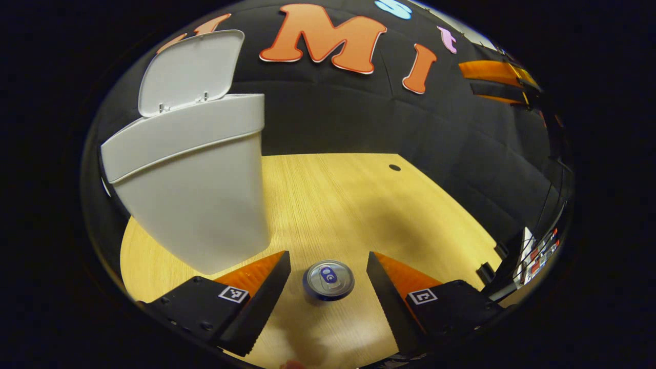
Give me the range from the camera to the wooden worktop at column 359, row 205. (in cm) 45.8 centimeters
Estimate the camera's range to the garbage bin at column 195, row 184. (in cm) 13.8 centimeters
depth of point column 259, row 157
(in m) 0.200 meters
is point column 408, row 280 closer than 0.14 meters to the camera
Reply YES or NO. YES
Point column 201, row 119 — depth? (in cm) 10.4 centimeters
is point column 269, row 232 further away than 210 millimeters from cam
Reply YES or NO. YES
